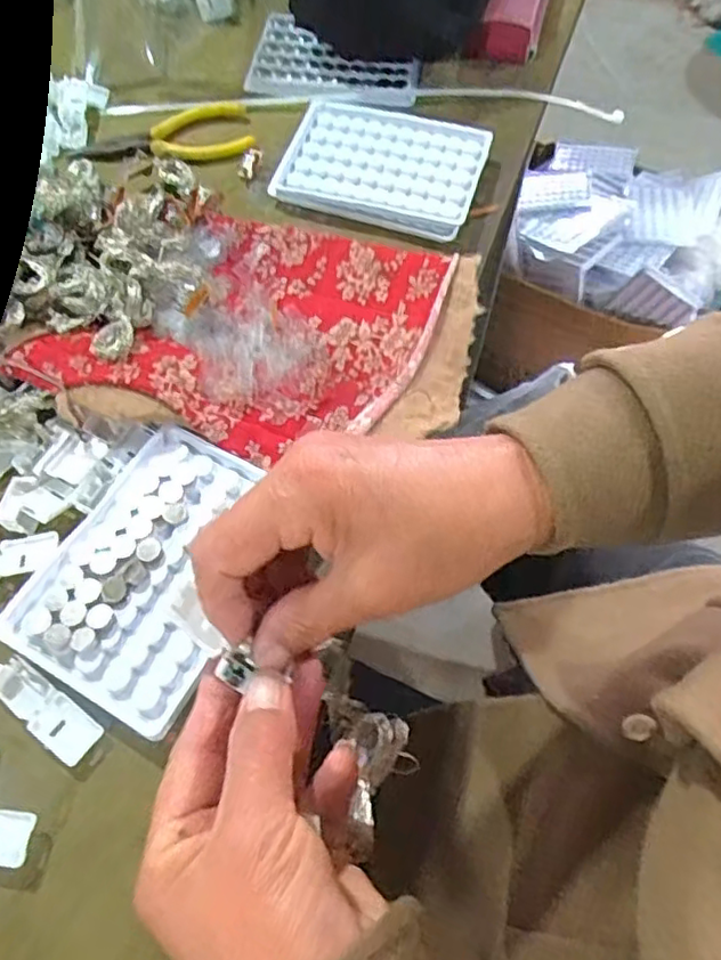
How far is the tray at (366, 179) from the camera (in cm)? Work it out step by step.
Edges: (289, 144), (476, 191)
Physical size parallel to the image plane ≈ 13.0 cm
Size in the image = sqrt((476 - 289)^2 + (191 - 144)^2) = 193 px
Focal length ≈ 700 px
Distance = focal length * physical size / size in the image = 700 * 13.0 / 193 = 47.2 cm
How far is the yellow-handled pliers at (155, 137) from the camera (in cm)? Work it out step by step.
Edges: (85, 159), (249, 135)
Physical size parallel to the image plane ≈ 11.5 cm
Size in the image = sqrt((249 - 85)^2 + (159 - 135)^2) = 166 px
Distance = focal length * physical size / size in the image = 700 * 11.5 / 166 = 48.5 cm
